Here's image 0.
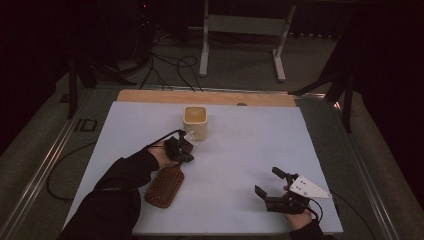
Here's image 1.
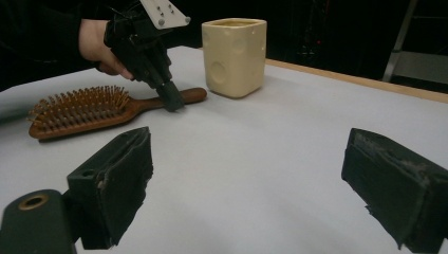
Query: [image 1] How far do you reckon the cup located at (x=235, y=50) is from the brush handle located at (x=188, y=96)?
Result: roughly 3.9 inches
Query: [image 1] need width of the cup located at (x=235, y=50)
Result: Something like 3.8 inches.
